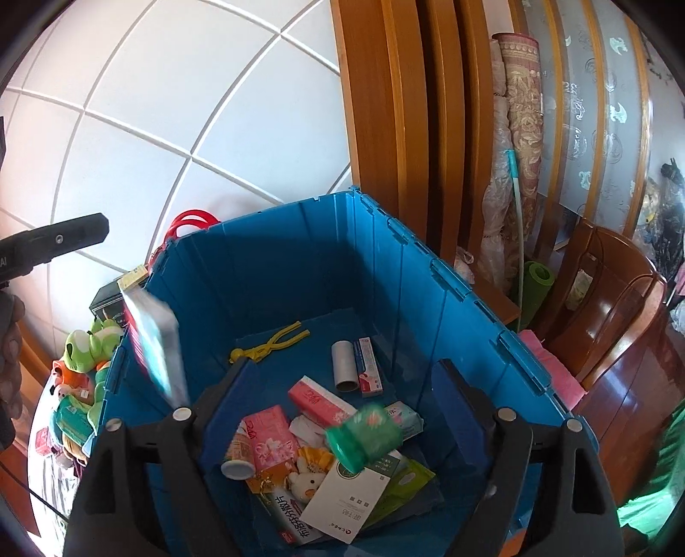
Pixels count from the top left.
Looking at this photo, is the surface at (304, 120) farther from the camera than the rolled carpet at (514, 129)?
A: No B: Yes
A
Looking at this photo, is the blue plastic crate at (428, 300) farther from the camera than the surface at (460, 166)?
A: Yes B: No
B
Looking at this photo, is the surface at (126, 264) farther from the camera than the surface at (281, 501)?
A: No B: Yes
B
